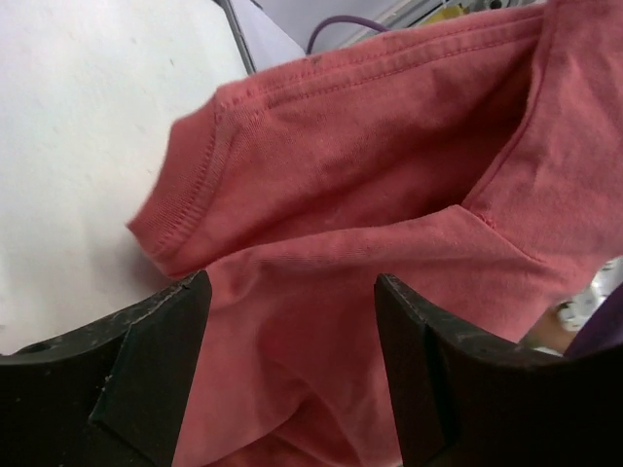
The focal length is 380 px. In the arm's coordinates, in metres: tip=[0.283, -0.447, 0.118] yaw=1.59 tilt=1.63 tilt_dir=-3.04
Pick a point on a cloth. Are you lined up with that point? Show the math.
Cloth: pixel (442, 156)
Going straight down, the gripper lands at: (290, 280)
Offset right in the image ≈ 0.016 m
Offset up in the image ≈ 0.045 m
Image right, in the arm's axes = (cos(yaw), sin(yaw)) = (cos(1.59), sin(1.59)) = (-0.019, 1.000)
Image up, in the arm's axes = (-sin(yaw), cos(yaw)) = (-1.000, -0.019)
Move = offset right × image right + offset up × image up = 0.016 × (-0.019, 1.000) + 0.045 × (-1.000, -0.019) = (-0.045, 0.015) m
Goal = tip + move = (0.283, -0.447) + (-0.045, 0.015) = (0.238, -0.432) m
Distance to move = √((-0.045)² + 0.015²) = 0.047 m
Lined up (within 0.02 m)? 0.047 ≥ 0.02, so no
